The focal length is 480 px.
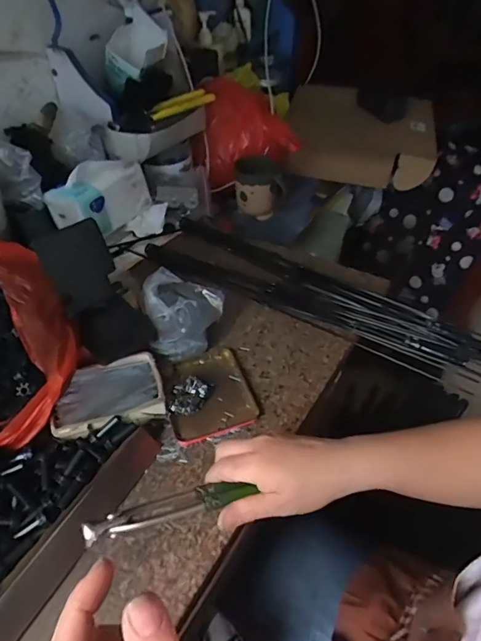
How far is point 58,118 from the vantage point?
2.641ft

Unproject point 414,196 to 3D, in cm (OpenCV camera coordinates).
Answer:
(46.6, -33.1, 129.3)

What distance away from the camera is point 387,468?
0.393 m

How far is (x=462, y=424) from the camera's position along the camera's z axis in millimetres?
420

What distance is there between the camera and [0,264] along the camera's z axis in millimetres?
568

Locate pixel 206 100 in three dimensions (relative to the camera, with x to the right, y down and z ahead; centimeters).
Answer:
(-6.1, -39.9, 87.7)

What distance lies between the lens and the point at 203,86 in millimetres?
934

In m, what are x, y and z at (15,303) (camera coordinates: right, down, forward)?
(-0.260, -0.019, 0.557)

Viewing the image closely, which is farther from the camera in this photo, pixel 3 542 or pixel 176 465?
pixel 176 465

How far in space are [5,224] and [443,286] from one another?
117.4 cm

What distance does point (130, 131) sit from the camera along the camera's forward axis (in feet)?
2.694

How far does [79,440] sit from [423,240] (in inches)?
45.25

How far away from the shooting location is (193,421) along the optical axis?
1.861ft

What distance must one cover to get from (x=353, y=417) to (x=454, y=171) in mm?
706

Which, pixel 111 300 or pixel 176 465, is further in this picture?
pixel 111 300

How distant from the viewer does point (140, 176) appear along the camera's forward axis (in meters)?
0.814

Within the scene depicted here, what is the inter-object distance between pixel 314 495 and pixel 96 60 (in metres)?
0.845

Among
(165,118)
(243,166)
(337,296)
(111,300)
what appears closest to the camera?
(111,300)

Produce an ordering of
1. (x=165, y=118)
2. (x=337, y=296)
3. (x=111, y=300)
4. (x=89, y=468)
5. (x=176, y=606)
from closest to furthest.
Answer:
(x=176, y=606) → (x=89, y=468) → (x=111, y=300) → (x=337, y=296) → (x=165, y=118)

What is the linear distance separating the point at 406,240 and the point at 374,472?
1095 mm

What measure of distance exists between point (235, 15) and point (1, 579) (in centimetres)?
121.0

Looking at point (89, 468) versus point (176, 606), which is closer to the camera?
point (176, 606)

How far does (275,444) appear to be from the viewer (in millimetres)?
400
